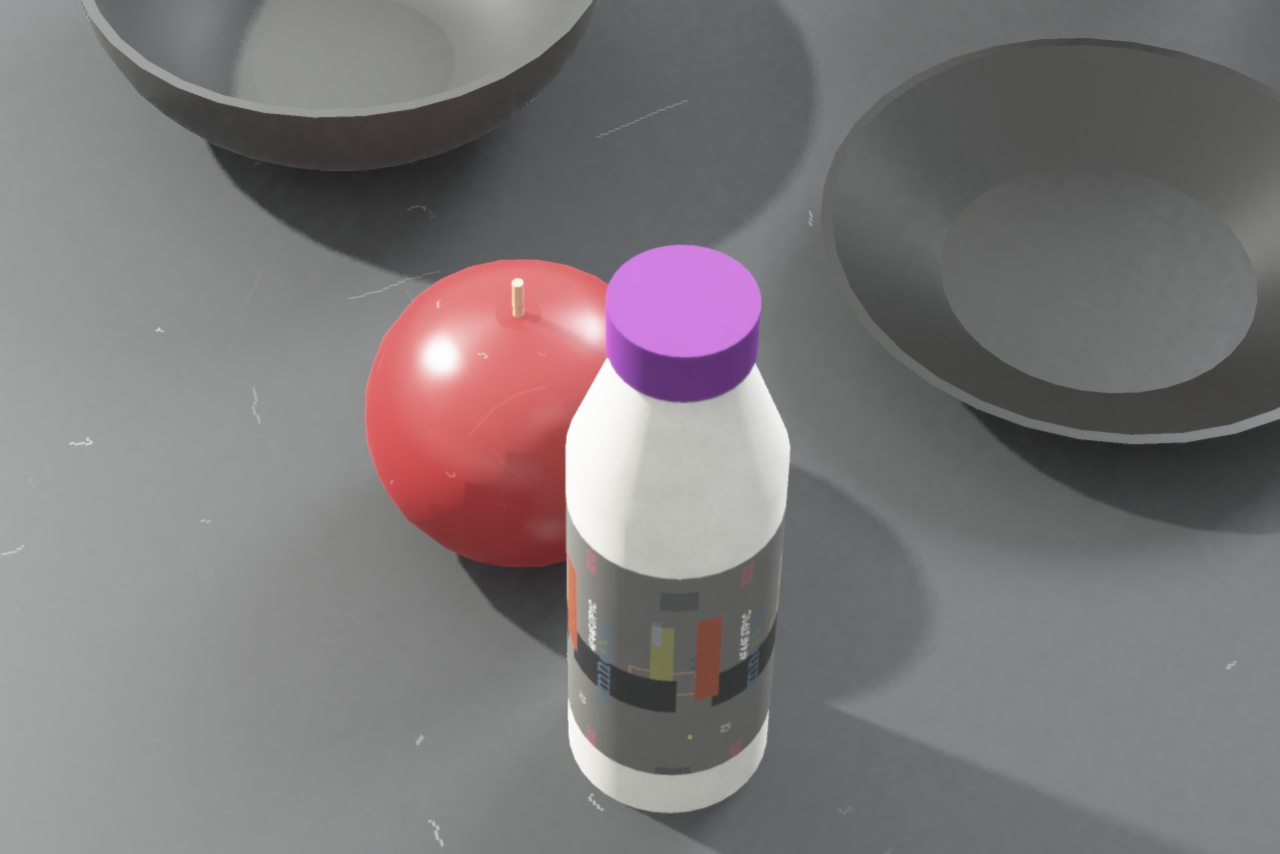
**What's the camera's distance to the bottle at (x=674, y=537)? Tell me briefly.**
It's about 56.2 centimetres away.

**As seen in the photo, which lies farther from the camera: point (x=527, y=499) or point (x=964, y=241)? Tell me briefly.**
That's point (x=964, y=241).

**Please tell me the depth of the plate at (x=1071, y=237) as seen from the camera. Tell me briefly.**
I'd say 75.4 centimetres.

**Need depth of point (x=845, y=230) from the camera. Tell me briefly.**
Looks like 73.2 centimetres.

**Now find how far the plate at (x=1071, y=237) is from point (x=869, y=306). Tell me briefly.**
About 7.3 centimetres.

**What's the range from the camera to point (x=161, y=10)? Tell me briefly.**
79.1 centimetres or so.

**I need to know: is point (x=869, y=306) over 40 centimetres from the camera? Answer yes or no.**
yes

